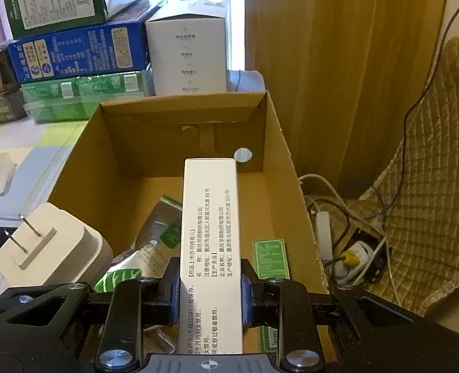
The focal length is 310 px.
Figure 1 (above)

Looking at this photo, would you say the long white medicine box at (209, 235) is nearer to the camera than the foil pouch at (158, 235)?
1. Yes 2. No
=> 1.
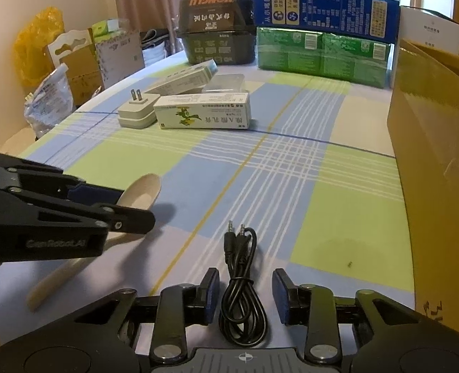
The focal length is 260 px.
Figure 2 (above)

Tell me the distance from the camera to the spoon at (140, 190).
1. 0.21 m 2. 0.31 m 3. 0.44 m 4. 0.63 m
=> 1.
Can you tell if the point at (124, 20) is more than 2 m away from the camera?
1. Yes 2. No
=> 2.
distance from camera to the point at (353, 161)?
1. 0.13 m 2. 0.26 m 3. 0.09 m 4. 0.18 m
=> 2.
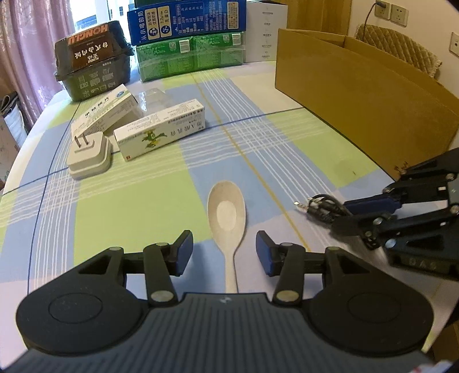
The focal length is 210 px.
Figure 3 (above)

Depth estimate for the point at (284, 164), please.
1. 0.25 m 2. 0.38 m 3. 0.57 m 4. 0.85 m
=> 1.
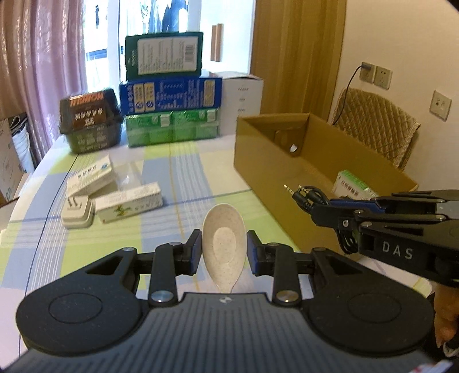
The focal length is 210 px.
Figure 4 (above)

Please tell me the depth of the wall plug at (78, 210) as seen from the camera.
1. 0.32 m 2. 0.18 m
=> 1.
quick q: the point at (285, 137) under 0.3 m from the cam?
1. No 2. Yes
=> 1.
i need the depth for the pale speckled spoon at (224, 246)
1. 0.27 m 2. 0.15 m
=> 2.
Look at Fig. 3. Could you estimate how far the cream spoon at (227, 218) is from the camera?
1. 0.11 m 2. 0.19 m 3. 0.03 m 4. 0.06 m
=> 2.
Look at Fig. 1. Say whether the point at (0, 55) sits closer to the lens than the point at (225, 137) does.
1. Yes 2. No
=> 2.
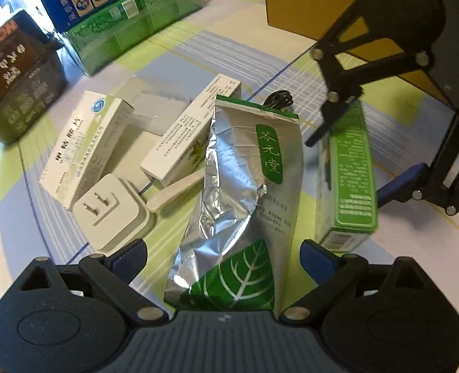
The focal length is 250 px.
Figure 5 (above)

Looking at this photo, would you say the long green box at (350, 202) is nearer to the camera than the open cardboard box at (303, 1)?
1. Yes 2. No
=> 1.
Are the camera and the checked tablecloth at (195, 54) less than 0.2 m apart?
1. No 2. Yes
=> 1.
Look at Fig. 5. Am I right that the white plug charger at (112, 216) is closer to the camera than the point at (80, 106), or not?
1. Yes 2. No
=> 1.
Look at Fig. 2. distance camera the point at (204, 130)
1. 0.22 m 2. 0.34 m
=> 2.
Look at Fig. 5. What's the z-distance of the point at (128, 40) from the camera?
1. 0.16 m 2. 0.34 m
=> 2.
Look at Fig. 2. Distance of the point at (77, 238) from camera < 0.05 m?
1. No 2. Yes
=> 1.
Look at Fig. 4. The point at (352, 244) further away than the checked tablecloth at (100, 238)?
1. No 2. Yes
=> 1.
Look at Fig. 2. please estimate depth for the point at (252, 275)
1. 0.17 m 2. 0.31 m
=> 1.
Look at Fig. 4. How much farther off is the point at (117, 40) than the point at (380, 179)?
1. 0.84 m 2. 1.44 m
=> 1.
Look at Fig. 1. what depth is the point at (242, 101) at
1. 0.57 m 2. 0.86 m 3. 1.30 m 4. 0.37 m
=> 4.
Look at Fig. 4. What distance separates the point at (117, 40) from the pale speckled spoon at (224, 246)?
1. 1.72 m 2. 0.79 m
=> 1.
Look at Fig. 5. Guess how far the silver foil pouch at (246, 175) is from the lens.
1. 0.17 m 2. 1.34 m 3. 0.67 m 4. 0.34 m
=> 1.
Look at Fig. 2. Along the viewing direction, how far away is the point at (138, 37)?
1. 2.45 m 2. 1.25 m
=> 2.
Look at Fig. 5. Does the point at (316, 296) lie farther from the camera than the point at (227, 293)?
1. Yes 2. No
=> 2.
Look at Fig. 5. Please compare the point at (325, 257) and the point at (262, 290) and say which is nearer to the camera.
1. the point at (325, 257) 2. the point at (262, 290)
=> 1.
